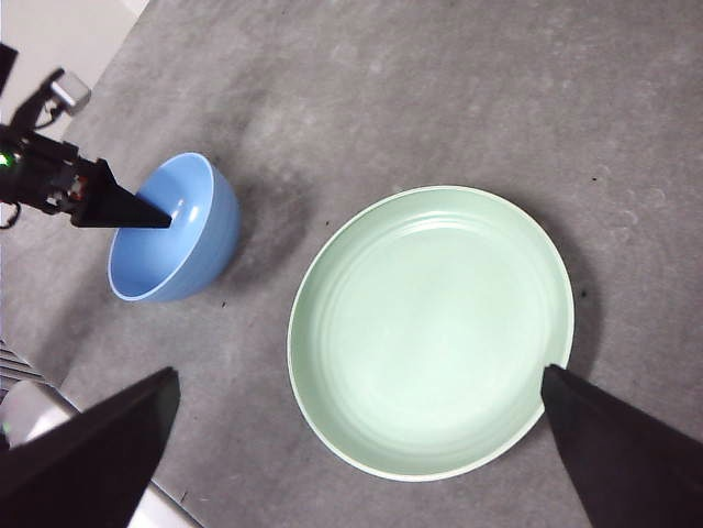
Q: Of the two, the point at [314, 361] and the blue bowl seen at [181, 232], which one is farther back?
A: The blue bowl seen at [181, 232]
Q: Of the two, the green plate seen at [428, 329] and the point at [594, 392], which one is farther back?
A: The green plate seen at [428, 329]
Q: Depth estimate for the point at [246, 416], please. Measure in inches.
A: 15.4 in
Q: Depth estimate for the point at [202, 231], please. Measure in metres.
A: 0.395 m
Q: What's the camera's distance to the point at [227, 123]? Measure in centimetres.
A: 56.4 cm
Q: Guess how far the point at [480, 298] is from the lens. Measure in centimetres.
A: 33.8 cm
